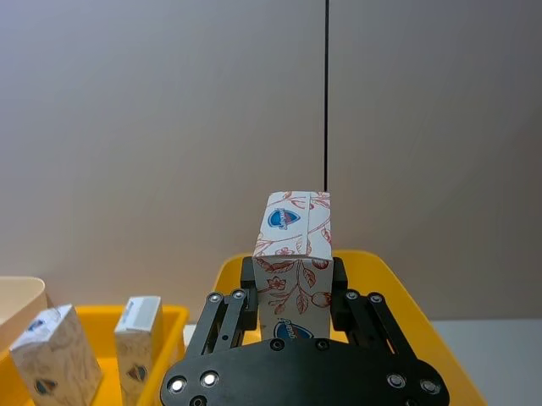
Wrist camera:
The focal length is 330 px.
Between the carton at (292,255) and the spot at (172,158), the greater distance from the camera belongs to the spot at (172,158).
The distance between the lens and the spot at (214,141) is 41.6 cm.
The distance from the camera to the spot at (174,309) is 40.6 cm.
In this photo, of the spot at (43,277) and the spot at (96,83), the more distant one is the spot at (43,277).
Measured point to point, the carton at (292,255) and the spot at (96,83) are 37.5 cm apart.
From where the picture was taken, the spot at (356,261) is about 44.3 cm away.
